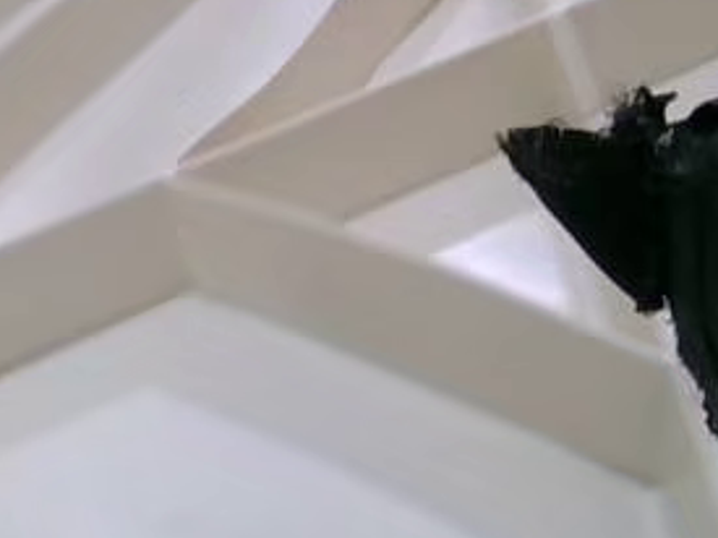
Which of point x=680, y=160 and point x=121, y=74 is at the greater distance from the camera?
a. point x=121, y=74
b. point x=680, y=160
a
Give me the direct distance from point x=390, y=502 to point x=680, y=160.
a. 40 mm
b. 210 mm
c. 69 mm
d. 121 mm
d
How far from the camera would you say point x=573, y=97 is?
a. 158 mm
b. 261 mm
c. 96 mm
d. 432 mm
b
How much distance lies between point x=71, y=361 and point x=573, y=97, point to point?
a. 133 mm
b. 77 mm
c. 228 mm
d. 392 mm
a
